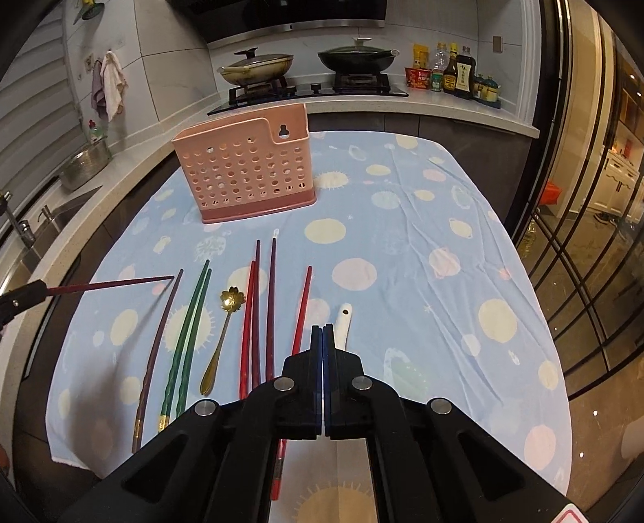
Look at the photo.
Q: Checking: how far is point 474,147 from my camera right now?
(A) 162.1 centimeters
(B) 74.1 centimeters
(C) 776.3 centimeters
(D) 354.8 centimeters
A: (B) 74.1 centimeters
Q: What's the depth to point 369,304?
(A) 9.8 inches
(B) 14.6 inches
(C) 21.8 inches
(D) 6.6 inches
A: (A) 9.8 inches
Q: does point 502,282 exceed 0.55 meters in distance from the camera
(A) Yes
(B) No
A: (B) No
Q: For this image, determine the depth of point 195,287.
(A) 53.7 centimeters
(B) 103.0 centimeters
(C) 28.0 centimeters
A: (C) 28.0 centimeters
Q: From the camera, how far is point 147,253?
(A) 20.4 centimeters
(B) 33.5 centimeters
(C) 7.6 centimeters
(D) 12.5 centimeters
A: (B) 33.5 centimeters
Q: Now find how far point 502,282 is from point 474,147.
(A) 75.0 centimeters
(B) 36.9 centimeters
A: (A) 75.0 centimeters
